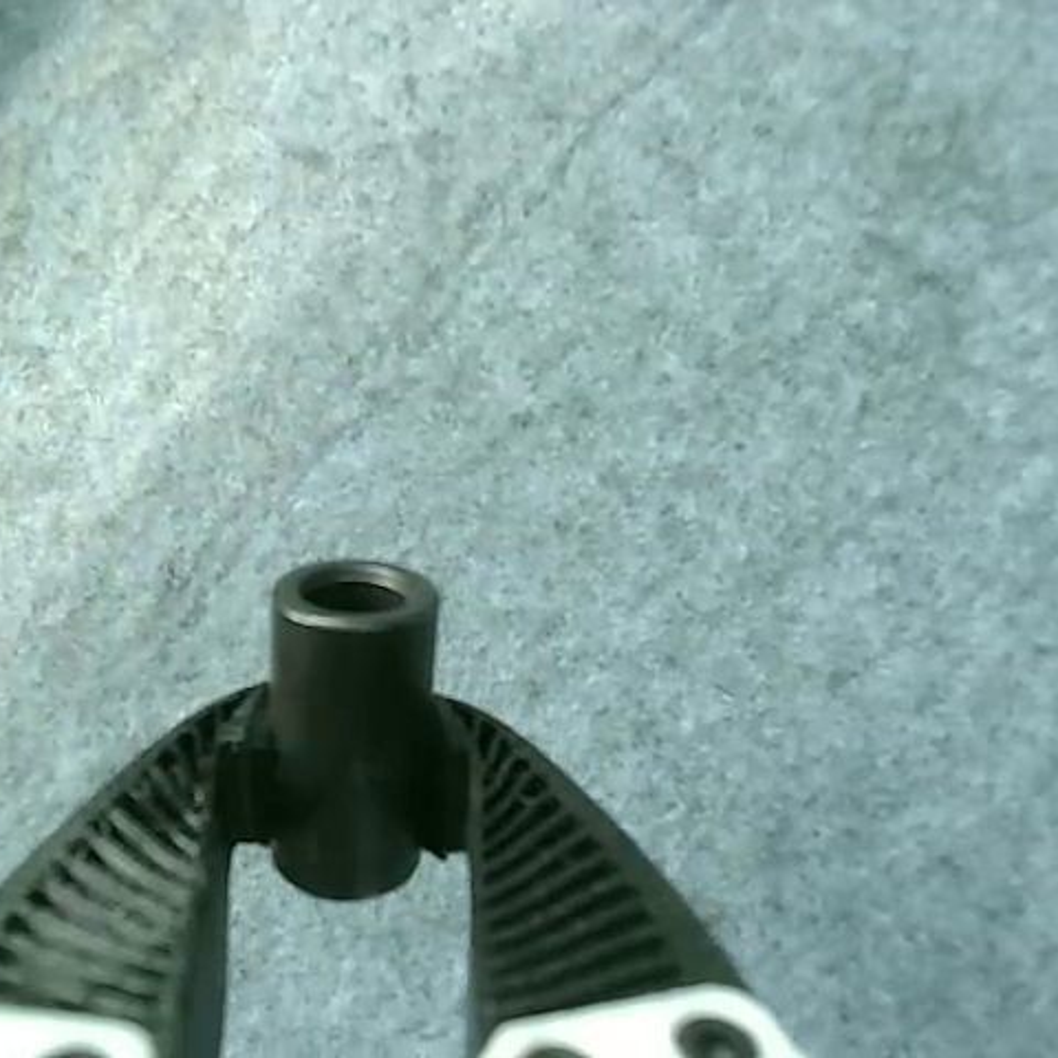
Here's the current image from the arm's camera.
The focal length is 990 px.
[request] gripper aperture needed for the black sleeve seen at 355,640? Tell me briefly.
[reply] I'd estimate 2.0 centimeters.
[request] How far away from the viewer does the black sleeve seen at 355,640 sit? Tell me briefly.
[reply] 10.5 centimeters from the camera.
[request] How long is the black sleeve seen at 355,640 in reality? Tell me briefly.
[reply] About 3.9 centimeters, I think.
